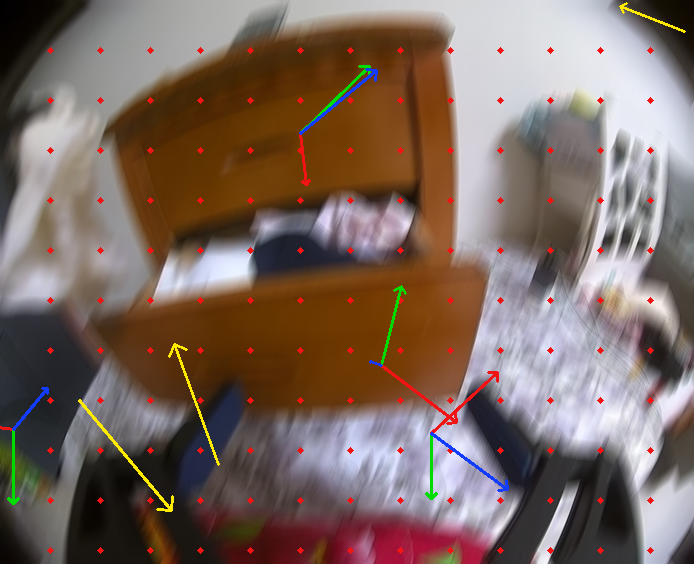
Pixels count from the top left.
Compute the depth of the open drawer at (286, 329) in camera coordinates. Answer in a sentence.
The open drawer at (286, 329) is at a depth of 17.9 centimeters.
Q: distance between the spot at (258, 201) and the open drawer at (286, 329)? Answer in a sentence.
The spot at (258, 201) and the open drawer at (286, 329) are 22.1 centimeters apart.
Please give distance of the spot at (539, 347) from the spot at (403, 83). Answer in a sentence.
The segment joining the spot at (539, 347) and the spot at (403, 83) has a length of 48.0 centimeters.
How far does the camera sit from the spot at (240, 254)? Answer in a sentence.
The estimated depth of the spot at (240, 254) from the camera is 32.1 centimeters.
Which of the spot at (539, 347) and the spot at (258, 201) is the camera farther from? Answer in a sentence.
Between the spot at (539, 347) and the spot at (258, 201), the greater distance from the camera belongs to the spot at (539, 347).
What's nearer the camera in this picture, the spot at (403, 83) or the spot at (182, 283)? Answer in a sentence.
When the spot at (403, 83) and the spot at (182, 283) are compared by distance to the camera, the closer is the spot at (403, 83).
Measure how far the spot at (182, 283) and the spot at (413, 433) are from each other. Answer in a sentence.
The 3D distance between the spot at (182, 283) and the spot at (413, 433) comes to 38.9 centimeters.
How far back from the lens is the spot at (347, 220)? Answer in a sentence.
The spot at (347, 220) lies at roughly 29.9 centimeters from the camera.
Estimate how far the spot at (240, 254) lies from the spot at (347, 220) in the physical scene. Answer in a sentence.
The direct distance between the spot at (347, 220) and the spot at (240, 254) works out to 14.5 centimeters.
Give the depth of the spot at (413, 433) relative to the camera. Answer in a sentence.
Along the camera's viewing axis, the spot at (413, 433) is 33.7 centimeters out.
